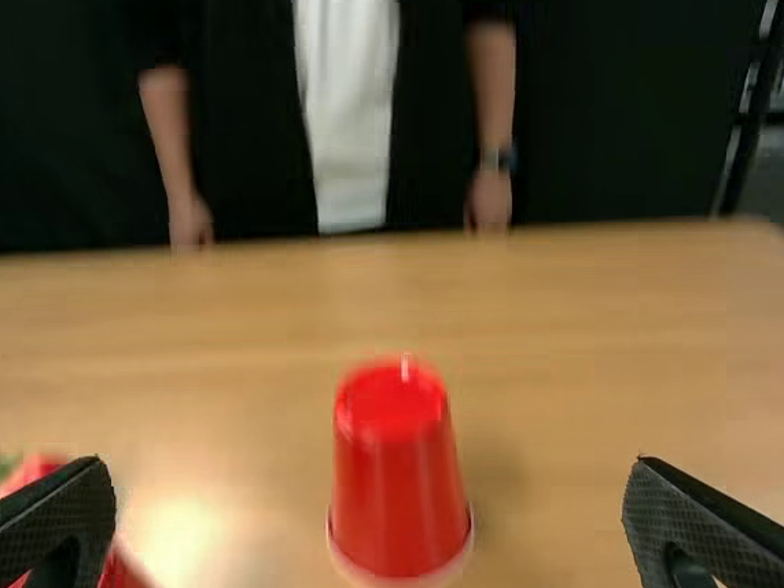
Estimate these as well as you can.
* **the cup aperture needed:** 3 inches
